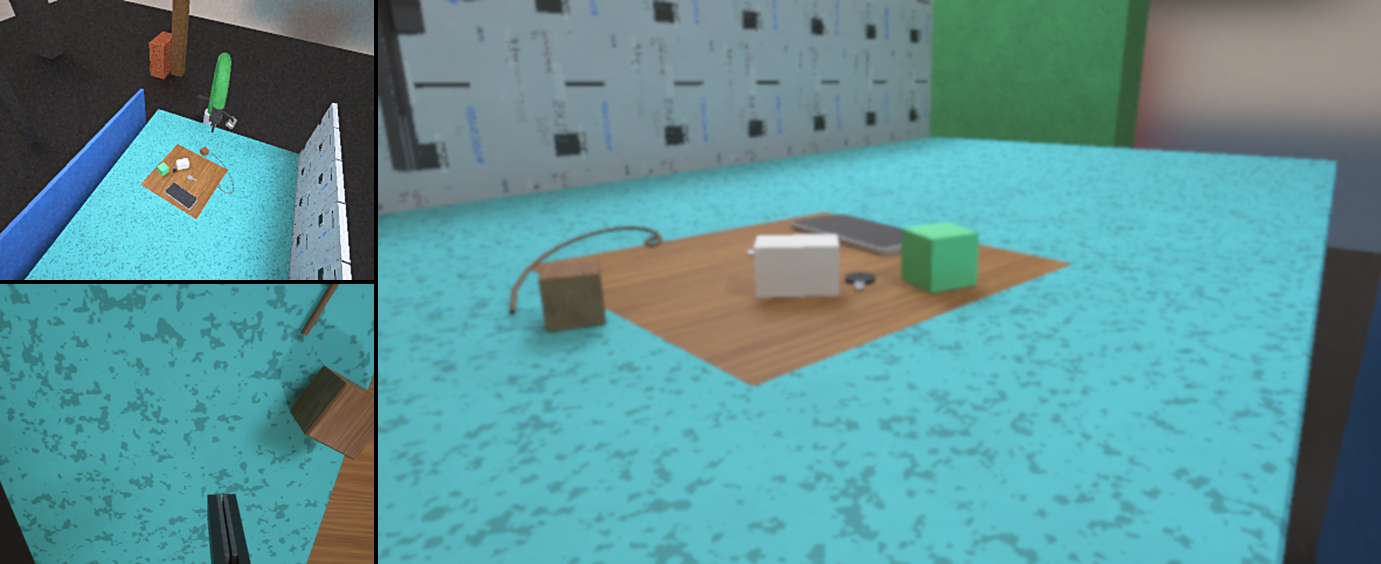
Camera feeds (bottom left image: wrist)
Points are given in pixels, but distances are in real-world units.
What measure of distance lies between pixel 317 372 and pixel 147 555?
0.20 metres

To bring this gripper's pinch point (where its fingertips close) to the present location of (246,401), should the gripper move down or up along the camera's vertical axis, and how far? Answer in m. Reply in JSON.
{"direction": "up", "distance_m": 0.044}

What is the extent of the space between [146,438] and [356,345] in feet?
0.47

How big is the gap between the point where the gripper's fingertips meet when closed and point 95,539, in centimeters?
18.7

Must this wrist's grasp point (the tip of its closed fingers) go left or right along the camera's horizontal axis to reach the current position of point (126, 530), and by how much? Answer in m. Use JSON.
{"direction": "left", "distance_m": 0.061}

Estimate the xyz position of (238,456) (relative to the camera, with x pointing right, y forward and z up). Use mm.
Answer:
(36, 230, -23)

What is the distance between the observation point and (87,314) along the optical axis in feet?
0.62

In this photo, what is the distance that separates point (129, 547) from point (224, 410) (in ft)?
0.47

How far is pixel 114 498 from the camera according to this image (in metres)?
0.25

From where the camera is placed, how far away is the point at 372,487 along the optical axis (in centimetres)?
23.9

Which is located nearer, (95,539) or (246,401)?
(246,401)

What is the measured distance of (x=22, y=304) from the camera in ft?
0.61

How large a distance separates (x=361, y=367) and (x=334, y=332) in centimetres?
2.9

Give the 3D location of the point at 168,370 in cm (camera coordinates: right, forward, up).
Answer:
(-1.1, 20.3, 3.3)

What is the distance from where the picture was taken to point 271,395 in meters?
0.21

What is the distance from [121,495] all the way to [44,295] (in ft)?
0.48

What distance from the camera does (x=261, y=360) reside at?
0.20 meters

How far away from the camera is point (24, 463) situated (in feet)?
0.78

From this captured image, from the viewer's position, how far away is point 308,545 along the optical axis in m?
0.27

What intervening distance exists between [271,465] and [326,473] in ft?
0.13

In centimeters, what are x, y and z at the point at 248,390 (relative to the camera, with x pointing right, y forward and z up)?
(3.9, 20.8, 2.2)

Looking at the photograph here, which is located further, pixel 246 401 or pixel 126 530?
pixel 126 530

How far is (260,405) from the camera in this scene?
0.21m
